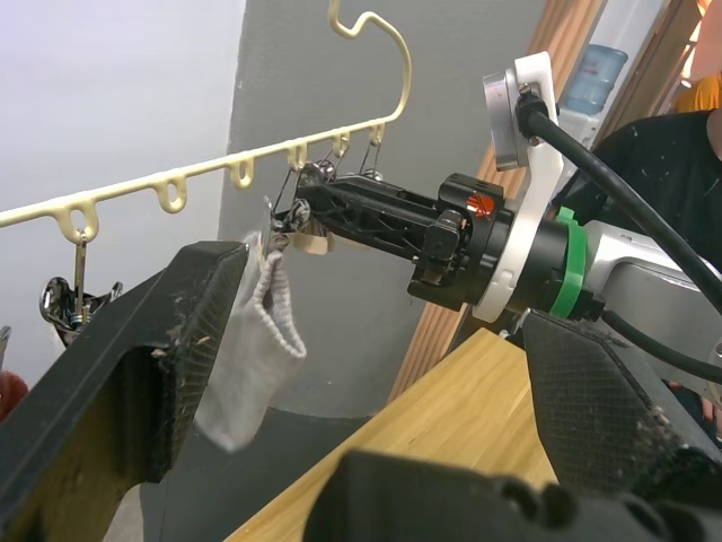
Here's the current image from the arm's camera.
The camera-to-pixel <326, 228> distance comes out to 19.7 cm.
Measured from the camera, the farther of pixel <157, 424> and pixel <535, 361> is pixel <535, 361>.
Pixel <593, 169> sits 13.9 cm from the camera.
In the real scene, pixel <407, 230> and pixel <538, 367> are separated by 9.6 cm, point to point.
